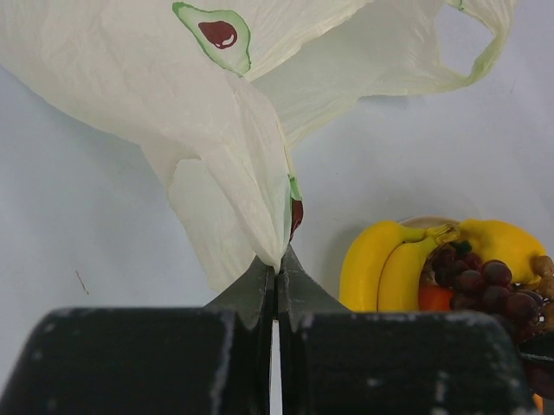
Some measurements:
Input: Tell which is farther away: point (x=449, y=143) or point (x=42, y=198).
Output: point (x=449, y=143)
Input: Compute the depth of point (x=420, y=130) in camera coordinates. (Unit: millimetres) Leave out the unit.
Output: 437
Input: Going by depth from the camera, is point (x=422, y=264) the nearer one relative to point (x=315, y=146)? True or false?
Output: True.
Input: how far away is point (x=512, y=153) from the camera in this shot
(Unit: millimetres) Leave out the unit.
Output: 461
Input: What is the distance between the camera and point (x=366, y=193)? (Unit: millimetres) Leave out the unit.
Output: 404
